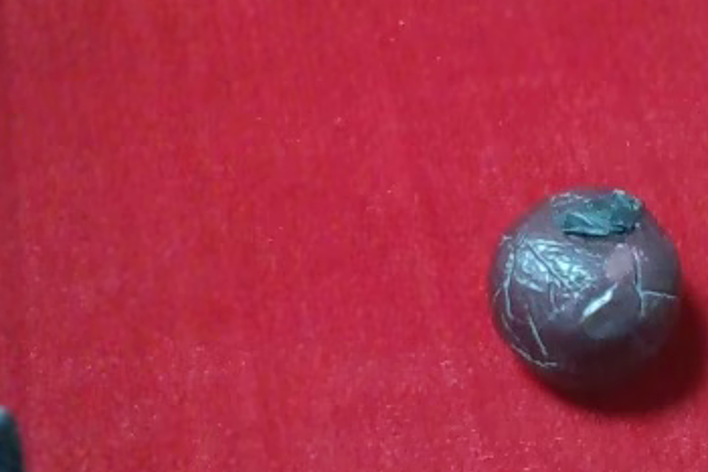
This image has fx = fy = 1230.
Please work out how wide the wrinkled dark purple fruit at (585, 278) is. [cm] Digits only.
5.9
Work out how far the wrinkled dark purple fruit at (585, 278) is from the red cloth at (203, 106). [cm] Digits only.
18.4
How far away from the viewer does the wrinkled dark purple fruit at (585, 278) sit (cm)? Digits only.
36.7
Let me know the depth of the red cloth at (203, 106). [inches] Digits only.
18.7
